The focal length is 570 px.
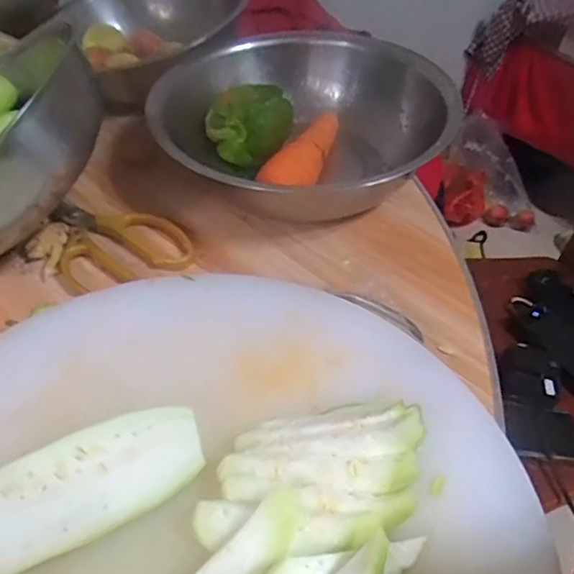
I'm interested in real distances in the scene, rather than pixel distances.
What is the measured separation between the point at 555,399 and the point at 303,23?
2.598 ft

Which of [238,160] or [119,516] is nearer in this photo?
[119,516]

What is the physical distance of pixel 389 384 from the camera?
1.277 ft

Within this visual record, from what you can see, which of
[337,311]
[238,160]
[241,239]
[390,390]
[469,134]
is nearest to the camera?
[390,390]

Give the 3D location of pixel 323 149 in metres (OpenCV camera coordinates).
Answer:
(0.037, -0.141, 0.591)

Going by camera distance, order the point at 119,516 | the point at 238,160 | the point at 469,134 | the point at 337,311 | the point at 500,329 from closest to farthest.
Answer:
the point at 119,516
the point at 337,311
the point at 238,160
the point at 500,329
the point at 469,134

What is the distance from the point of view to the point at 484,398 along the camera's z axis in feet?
1.37

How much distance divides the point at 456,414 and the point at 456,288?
0.16 m

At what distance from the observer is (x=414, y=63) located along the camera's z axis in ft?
2.02

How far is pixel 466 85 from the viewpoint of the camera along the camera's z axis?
1.80 meters

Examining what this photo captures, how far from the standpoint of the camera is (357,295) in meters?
0.46

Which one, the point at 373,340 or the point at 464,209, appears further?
the point at 464,209

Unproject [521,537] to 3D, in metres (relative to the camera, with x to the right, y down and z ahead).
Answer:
(0.131, 0.140, 0.321)

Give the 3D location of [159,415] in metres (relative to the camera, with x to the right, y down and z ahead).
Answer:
(-0.078, 0.078, 0.350)

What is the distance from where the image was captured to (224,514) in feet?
1.04

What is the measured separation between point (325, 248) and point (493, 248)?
4.286ft

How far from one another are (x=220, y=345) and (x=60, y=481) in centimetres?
14.1

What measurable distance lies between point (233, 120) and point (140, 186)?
4.78 inches

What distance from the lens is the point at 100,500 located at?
12.32 inches

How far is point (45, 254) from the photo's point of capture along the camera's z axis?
20.57 inches

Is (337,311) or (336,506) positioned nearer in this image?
(336,506)

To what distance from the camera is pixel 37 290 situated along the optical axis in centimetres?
49.8

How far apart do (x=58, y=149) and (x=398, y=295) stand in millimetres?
314
